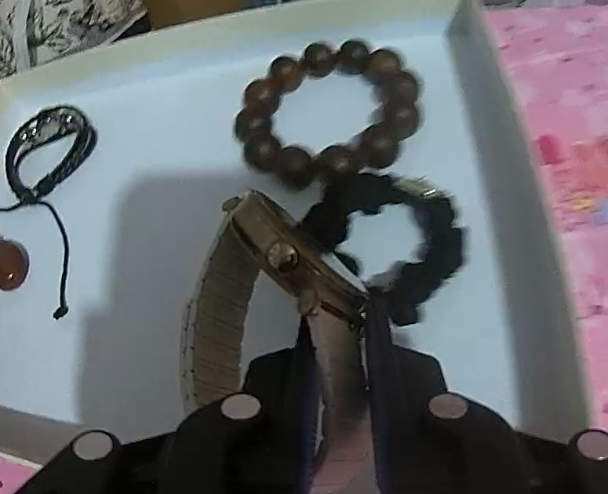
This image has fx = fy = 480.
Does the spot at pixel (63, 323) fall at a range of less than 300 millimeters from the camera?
Yes.

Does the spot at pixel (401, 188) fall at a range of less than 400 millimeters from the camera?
Yes.

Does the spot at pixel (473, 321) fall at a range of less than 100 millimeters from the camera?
No.

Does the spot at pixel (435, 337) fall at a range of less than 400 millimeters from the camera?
Yes.

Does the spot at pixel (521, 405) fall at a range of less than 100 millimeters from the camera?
No.

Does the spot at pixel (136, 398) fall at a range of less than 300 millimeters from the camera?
Yes.

